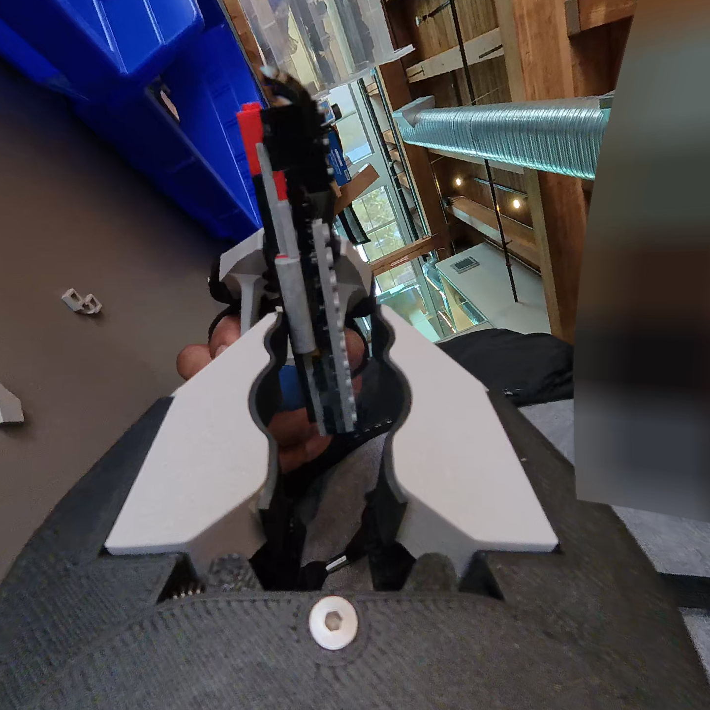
| sensor-to-spot at pixel 221,686 distance | 0.044m |
| range to the spot at pixel 491,26 | 4.300m |
| the spot at pixel 221,686 to the spot at pixel 416,375 straight line | 0.073m |
